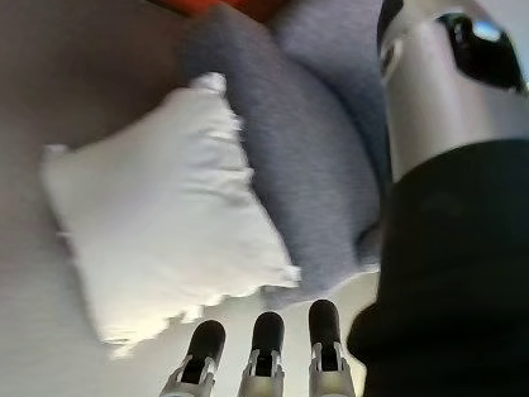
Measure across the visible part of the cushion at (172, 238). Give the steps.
Physical size: about 34.3 cm
Endpoints: (129, 126), (199, 309)
Size in pixels = sqrt((199 - 129)^2 + (309 - 126)^2) = 196 px
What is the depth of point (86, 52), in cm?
92.3
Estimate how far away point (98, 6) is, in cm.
100.4
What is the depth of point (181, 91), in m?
0.64
